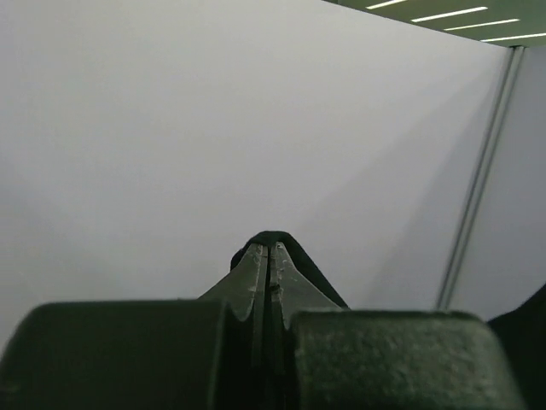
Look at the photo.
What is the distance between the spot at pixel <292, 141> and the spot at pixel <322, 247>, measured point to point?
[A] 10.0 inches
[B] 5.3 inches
A
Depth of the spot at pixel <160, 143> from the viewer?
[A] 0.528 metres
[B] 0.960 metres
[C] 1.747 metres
A
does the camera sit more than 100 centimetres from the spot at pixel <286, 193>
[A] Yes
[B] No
B
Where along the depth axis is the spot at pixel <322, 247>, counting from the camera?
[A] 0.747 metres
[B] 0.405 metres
A
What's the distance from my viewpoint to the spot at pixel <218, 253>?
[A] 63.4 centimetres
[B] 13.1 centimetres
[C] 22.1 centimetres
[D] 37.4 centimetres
A
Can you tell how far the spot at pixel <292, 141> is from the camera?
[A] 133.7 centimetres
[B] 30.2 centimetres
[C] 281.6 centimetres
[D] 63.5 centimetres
D
